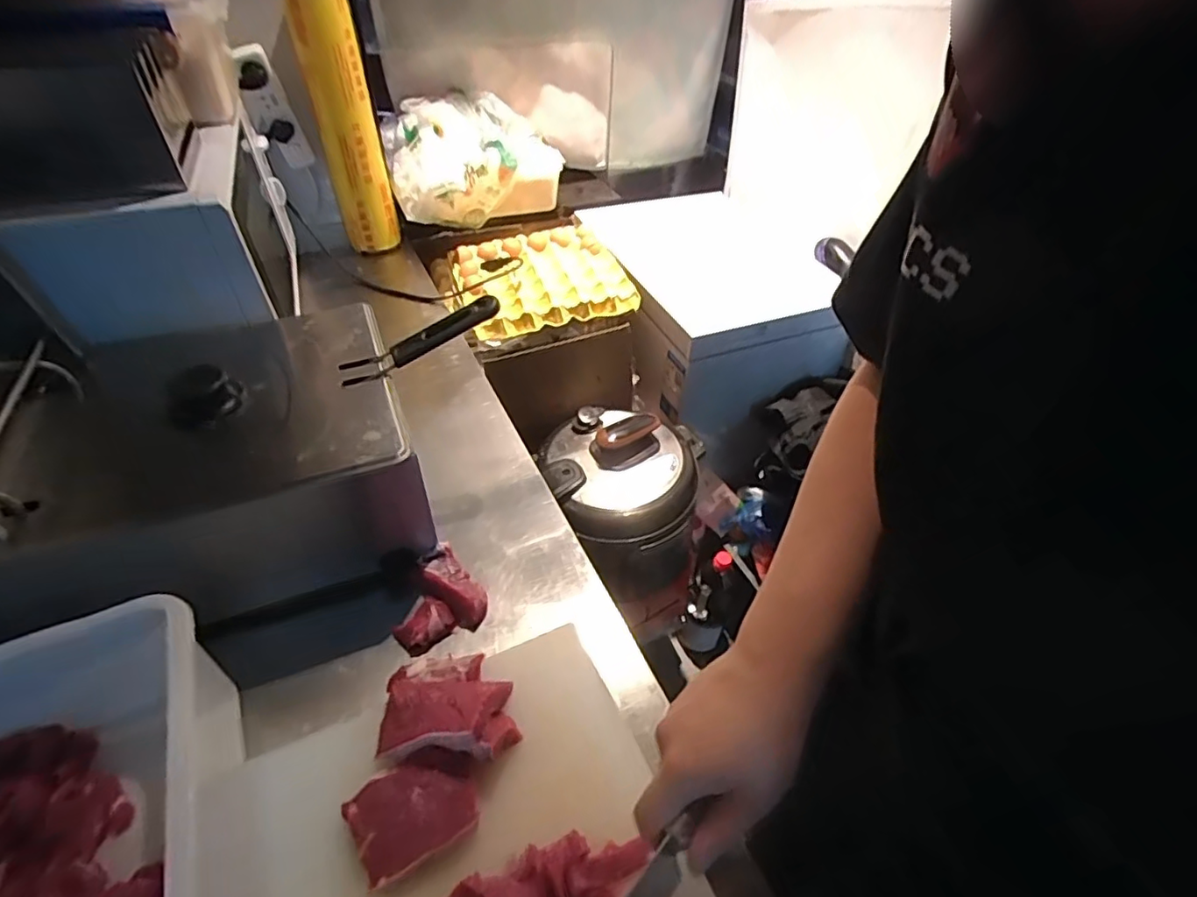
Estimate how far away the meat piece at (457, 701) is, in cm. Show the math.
Edges: (378, 737), (521, 737)
Physical size: about 11.8 cm
Apparent size = 521 - 378 = 143 px
Focal length: about 590 px
Depth = focal length * physical size / apparent size = 590 * 11.8 / 143 = 48.7 cm
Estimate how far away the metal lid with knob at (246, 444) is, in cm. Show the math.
Edges: (84, 450), (393, 393)
Physical size: about 30.2 cm
Apparent size = sqrt((393 - 84)^2 + (450 - 393)^2) = 314 px
Depth = focal length * physical size / apparent size = 590 * 30.2 / 314 = 56.7 cm
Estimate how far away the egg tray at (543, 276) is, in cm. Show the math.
Edges: (453, 299), (617, 260)
Physical size: about 30.6 cm
Apparent size = sqrt((617 - 453)^2 + (299 - 260)^2) = 169 px
Depth = focal length * physical size / apparent size = 590 * 30.6 / 169 = 106.8 cm
